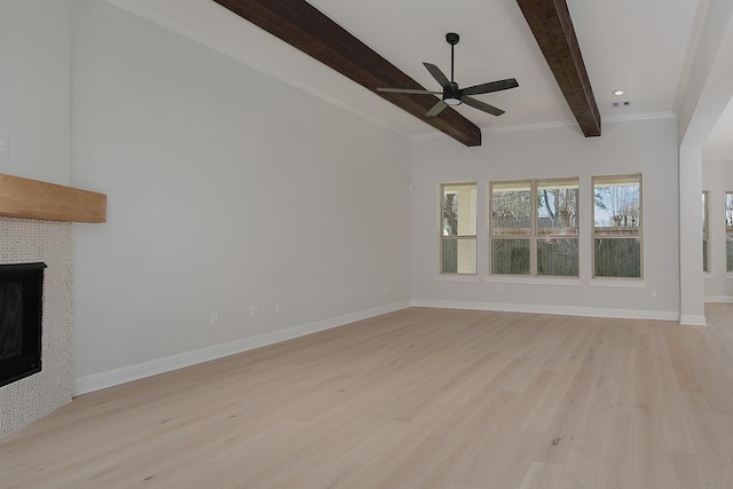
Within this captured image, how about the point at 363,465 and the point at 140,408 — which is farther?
the point at 140,408

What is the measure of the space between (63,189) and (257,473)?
2.24 metres

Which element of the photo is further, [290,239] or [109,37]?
[290,239]

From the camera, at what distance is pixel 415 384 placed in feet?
13.1

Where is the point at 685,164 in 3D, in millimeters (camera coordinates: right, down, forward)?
(4572, -1149, 7133)

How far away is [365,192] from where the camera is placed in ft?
25.4

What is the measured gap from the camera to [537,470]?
245cm

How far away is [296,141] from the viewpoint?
20.1 feet

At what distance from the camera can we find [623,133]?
777cm

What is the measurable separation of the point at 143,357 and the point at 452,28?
13.2 feet

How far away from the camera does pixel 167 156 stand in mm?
4430

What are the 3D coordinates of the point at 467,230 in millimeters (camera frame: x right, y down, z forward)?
(1855, -252, 9109)

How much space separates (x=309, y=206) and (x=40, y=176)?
3363 millimetres

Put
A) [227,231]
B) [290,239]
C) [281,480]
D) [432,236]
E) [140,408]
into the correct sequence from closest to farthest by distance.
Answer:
1. [281,480]
2. [140,408]
3. [227,231]
4. [290,239]
5. [432,236]

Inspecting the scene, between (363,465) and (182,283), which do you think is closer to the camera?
(363,465)

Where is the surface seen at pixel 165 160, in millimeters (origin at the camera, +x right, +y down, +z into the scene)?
(-1780, -740, 4406)

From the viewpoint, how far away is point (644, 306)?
7.68 meters

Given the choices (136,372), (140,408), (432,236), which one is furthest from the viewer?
(432,236)

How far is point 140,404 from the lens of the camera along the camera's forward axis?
11.4 ft

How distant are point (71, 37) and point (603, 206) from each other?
760 cm

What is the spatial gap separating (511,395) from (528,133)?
5813 millimetres

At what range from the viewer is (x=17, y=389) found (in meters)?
3.02

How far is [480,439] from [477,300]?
607 centimetres
